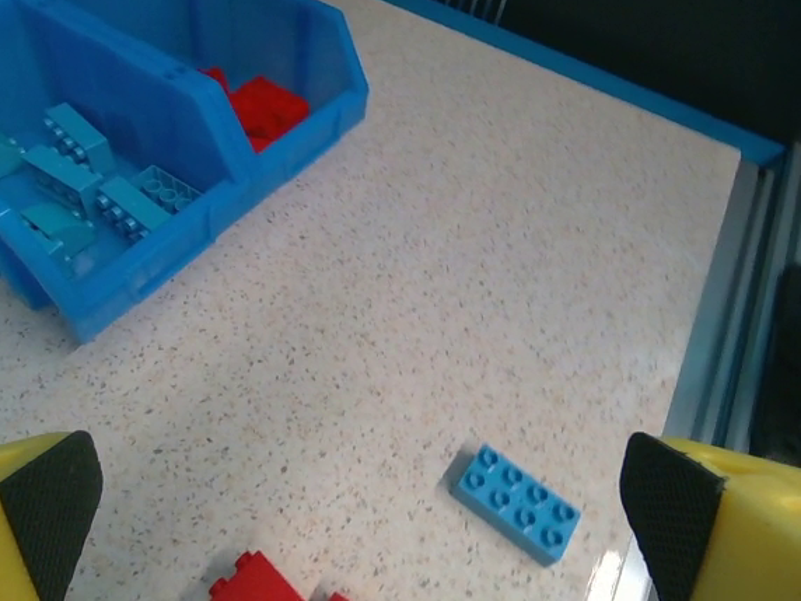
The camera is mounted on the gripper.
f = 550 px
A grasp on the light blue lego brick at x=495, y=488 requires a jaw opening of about 1.4 inches.
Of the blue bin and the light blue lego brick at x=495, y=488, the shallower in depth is the light blue lego brick.
